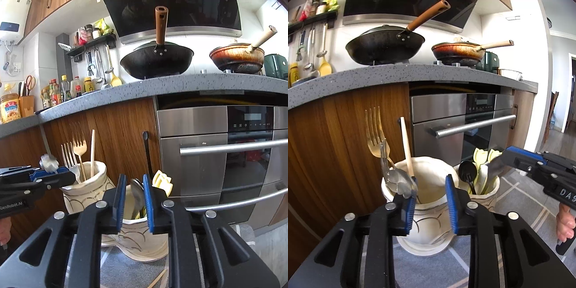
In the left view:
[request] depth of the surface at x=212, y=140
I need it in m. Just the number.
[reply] 0.351
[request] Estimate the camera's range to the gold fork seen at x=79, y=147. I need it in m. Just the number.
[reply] 0.233
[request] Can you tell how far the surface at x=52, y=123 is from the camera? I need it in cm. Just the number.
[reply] 44.5
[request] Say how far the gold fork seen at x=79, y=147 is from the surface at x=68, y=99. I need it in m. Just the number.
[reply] 0.712
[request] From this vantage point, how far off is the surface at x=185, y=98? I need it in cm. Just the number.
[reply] 42.0
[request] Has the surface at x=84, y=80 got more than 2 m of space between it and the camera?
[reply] no
